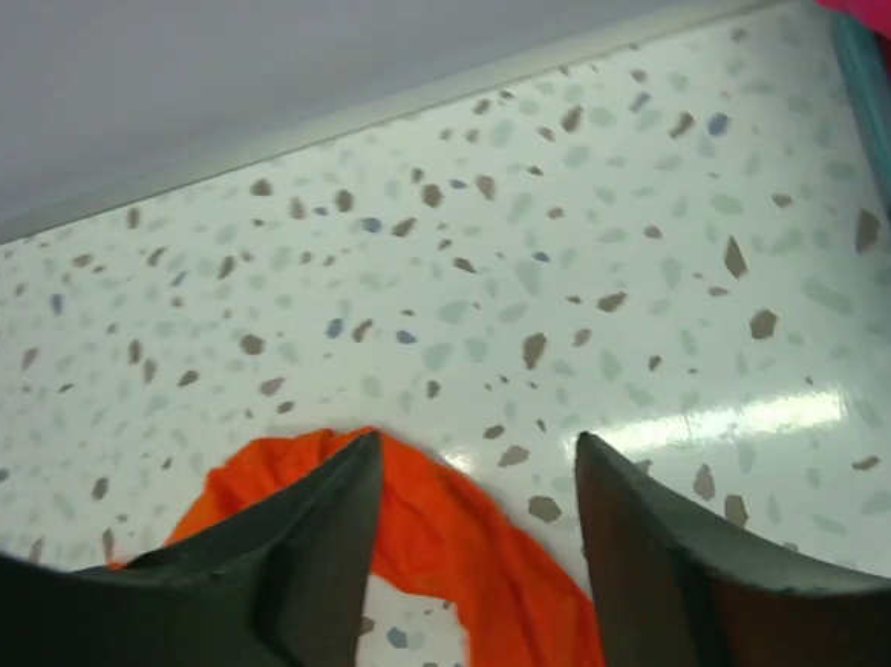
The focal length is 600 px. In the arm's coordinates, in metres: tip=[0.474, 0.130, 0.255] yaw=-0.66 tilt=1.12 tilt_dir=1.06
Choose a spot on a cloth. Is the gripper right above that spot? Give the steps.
Cloth: pixel (447, 543)
Going straight down, the gripper lands at: (592, 486)
Error right in the picture ~ -0.083 m
Error up in the picture ~ -0.034 m
Picture right, in the arm's axes = (cos(yaw), sin(yaw)) = (cos(-0.66), sin(-0.66)) = (0.790, -0.613)
Picture up, in the arm's axes = (-sin(yaw), cos(yaw)) = (0.613, 0.790)
Move = error right * picture right + error up * picture up = -0.083 * (0.790, -0.613) + (-0.034) * (0.613, 0.790) = (-0.086, 0.024) m
Goal = tip + move = (0.474, 0.130) + (-0.086, 0.024) = (0.388, 0.154) m
Length of the move = sqrt((-0.086)**2 + 0.024**2) = 0.089 m
Lined up (within 0.02 m)? 0.089 >= 0.02, so no
